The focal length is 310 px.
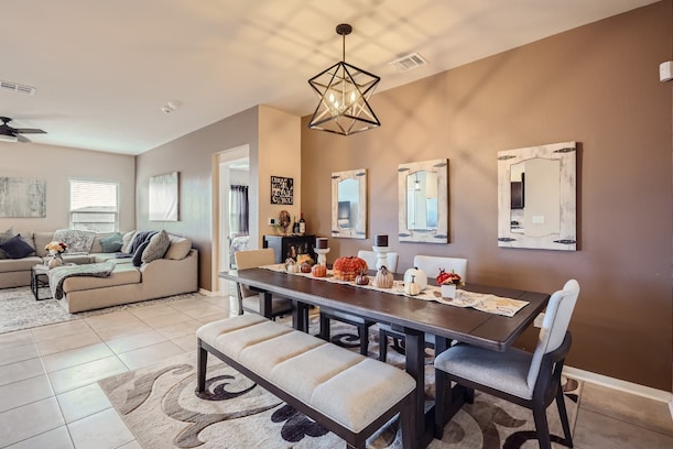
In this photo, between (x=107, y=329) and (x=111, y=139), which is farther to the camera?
(x=111, y=139)

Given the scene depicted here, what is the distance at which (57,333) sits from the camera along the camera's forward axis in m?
3.39

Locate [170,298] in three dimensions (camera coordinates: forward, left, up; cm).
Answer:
(487, 259, -116)

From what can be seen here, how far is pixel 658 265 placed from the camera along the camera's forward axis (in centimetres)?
217

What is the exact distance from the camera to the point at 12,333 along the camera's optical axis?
3.36m

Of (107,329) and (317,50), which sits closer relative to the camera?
(317,50)

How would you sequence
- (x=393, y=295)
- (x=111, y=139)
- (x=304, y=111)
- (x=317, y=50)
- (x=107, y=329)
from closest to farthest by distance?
(x=393, y=295)
(x=317, y=50)
(x=107, y=329)
(x=304, y=111)
(x=111, y=139)

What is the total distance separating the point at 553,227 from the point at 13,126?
753 cm

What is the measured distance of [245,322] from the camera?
223 centimetres

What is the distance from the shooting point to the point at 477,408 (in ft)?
6.83

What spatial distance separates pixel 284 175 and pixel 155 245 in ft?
7.70

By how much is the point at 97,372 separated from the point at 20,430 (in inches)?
28.0

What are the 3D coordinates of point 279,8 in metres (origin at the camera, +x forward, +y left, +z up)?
(2.26, 0.41, 1.56)

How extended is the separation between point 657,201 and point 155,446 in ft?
11.7

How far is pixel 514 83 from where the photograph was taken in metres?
2.76

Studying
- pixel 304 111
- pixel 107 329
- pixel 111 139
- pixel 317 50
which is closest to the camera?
pixel 317 50

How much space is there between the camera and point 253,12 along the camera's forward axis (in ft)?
7.59

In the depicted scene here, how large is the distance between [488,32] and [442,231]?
5.79 ft

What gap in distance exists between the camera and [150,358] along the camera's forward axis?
2837 mm

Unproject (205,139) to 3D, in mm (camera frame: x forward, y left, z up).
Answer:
(5157, 2153, 1402)

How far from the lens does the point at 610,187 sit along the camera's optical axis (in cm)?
235

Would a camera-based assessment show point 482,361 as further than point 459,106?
No

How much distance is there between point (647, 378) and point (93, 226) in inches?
361
